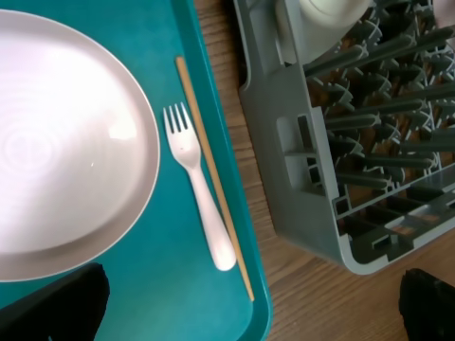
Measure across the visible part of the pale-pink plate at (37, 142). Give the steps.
Physical size ≈ 18.4 cm
Edges: (55, 22), (55, 274)
Size in the image = 274 - 22 = 252 px
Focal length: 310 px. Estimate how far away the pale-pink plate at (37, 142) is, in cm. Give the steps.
Depth = focal length · physical size / size in the image = 310 · 18.4 / 252 = 22.6 cm
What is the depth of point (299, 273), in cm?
33.0
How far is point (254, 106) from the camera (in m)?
0.271
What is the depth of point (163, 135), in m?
0.264
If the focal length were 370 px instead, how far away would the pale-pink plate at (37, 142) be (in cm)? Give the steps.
Depth = focal length · physical size / size in the image = 370 · 18.4 / 252 = 27.0 cm
